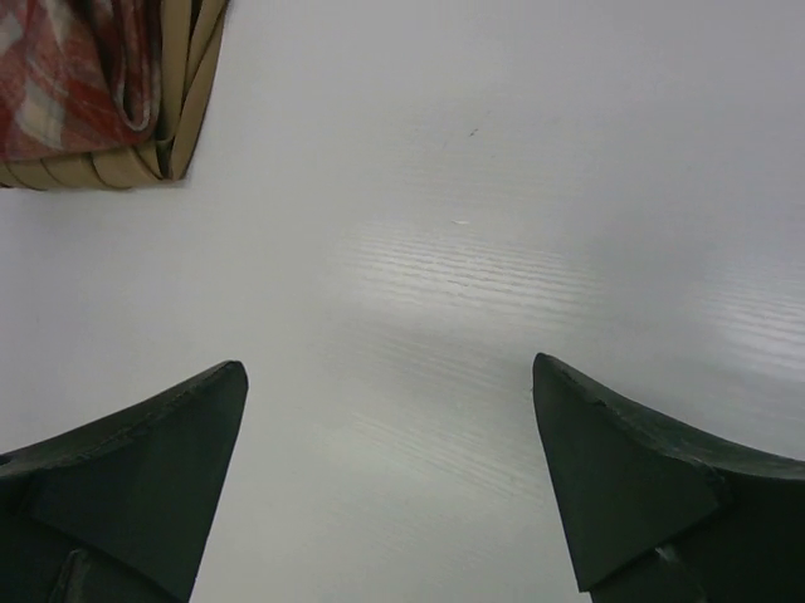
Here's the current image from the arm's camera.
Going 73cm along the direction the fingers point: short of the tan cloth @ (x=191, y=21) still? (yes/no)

No

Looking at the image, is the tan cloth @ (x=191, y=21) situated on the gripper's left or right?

Left

